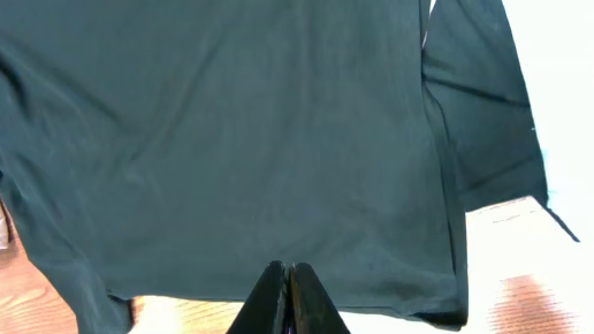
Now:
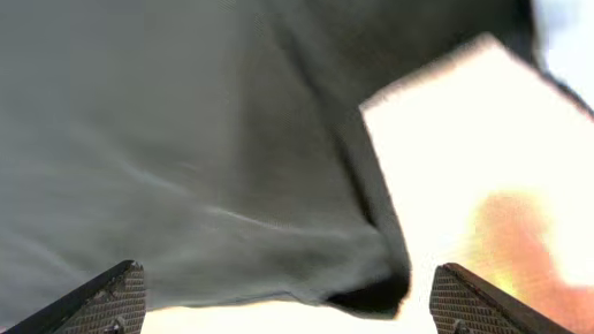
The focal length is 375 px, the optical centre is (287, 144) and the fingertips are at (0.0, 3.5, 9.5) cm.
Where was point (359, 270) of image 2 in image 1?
[439, 302]
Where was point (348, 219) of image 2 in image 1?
[441, 266]
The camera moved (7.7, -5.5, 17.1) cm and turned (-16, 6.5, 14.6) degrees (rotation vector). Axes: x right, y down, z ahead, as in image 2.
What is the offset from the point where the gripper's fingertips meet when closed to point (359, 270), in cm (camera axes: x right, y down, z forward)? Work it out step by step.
In image 1: (439, 302)
Lens distortion: small
Corrected for the turn = (439, 302) rotated by (16, -6.5, -14.6) degrees = (403, 153)
Disparity in y = 153 - 270 = -117 px
Pixels from centre = 153 - 144 = 9 px
Depth = (focal length * move down - pixels from centre * move ahead) / disparity = (375 * (-5.5) - 9 * 17.1) / (-117) = (-2062.5 - 153.9) / (-117) = -2216.4 / (-117) = 18.9 cm
Right of the camera = (x - centre x) * depth / focal length = (359 - 287) * 18.9 / 375 = 3.6 cm
Down from the camera = (y - centre y) * depth / focal length = (270 - 144) * 18.9 / 375 = 6.4 cm
Offset = (right, down, depth) - fingertips = (3.6, 6.4, 18.9) - (0.0, 3.5, 9.5) = (3.6, 2.9, 9.4) cm
Between the fingers? no
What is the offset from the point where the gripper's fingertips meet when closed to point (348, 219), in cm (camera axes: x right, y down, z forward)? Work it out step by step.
In image 1: (441, 266)
Lens distortion: small
Corrected for the turn = (441, 266) rotated by (16, -6.5, -14.6) degrees = (400, 122)
Disparity in y = 122 - 219 = -97 px
Pixels from centre = 122 - 144 = -22 px
Depth = (focal length * move down - pixels from centre * move ahead) / disparity = (375 * (-5.5) - (-22) * 17.1) / (-97) = (-2062.5 - (-376.2)) / (-97) = -1686.3 / (-97) = 17.4 cm
Right of the camera = (x - centre x) * depth / focal length = (348 - 287) * 17.4 / 375 = 2.8 cm
Down from the camera = (y - centre y) * depth / focal length = (219 - 144) * 17.4 / 375 = 3.5 cm
Offset = (right, down, depth) - fingertips = (2.8, 3.5, 17.4) - (0.0, 3.5, 9.5) = (2.8, 0.0, 7.9) cm
Between the fingers? no
